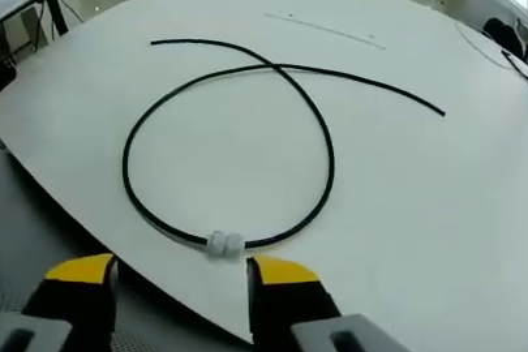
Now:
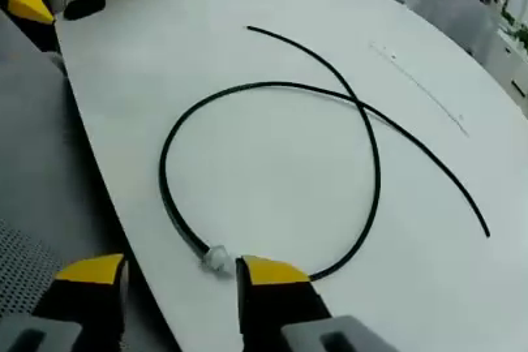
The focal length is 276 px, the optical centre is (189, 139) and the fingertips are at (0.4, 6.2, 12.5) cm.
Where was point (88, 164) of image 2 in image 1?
[62, 222]
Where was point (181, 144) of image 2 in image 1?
[137, 165]
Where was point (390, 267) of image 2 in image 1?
[369, 186]
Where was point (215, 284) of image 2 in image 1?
[227, 266]
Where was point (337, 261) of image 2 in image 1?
[314, 207]
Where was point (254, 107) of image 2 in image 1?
[187, 109]
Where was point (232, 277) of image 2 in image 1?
[238, 254]
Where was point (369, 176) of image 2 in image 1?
[312, 122]
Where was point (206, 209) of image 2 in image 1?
[185, 208]
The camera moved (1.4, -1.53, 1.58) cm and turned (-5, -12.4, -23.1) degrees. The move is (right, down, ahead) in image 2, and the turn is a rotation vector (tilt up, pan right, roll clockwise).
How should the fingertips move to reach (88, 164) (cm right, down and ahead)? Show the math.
Same point in image 1: (62, 222)
Lens distortion: too large to triangulate
Depth by eye: about 30.0 cm
Right of the camera: about -11.6 cm
Down from the camera: about 3.0 cm
Offset = (right, down, depth) - fingertips = (-11.6, 3.0, 30.0) - (0.4, 6.2, 12.5) = (-12.0, -3.2, 17.5) cm
Would the fingertips close on that exact spot? no
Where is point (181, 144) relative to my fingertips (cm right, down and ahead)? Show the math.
Same point in image 1: (137, 165)
Lens distortion: too large to triangulate
Depth by eye: about 30.1 cm
Right of the camera = (x - centre x) * depth / focal length = (181 - 189) * 30.1 / 276 = -0.9 cm
Down from the camera = (y - centre y) * depth / focal length = (144 - 139) * 30.1 / 276 = 0.5 cm
Offset = (right, down, depth) - fingertips = (-0.9, 0.5, 30.1) - (0.4, 6.2, 12.5) = (-1.3, -5.7, 17.6) cm
Would the fingertips close on that exact spot? no
